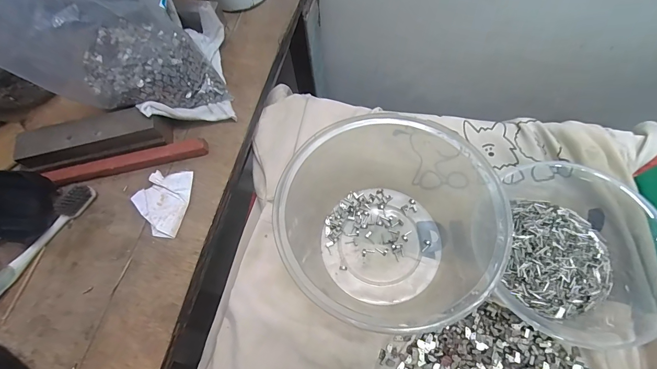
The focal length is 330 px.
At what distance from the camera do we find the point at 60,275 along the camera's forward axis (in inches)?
9.85

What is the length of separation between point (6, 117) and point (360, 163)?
1.078 feet

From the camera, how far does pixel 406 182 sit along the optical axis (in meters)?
0.30

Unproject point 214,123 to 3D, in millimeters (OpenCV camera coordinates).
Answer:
(-100, -53, 291)

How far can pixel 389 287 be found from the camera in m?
0.26

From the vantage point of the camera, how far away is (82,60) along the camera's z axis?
27.8 centimetres

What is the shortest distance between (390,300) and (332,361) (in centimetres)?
6.1

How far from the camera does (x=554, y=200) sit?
10.89 inches

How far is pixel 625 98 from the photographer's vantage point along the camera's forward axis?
428mm

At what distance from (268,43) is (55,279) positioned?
265mm

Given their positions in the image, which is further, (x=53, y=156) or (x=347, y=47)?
(x=347, y=47)

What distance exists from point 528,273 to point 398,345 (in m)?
0.11

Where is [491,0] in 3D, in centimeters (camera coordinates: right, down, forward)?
(19.7, -22.3, 40.0)

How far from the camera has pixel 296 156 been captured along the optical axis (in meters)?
0.23

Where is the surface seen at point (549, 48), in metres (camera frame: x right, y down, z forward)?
(0.264, -0.162, 0.395)

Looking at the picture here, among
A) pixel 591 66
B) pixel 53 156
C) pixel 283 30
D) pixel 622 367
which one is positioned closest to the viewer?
pixel 622 367

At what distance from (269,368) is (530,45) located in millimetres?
449

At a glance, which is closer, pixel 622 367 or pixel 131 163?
pixel 622 367

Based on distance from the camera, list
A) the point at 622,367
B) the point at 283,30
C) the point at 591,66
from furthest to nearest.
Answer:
the point at 591,66 → the point at 283,30 → the point at 622,367

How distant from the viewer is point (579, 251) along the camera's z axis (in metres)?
0.25

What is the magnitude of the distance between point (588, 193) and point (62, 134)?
0.43 meters

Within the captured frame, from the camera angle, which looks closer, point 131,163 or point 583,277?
point 583,277

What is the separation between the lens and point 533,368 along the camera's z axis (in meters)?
0.22
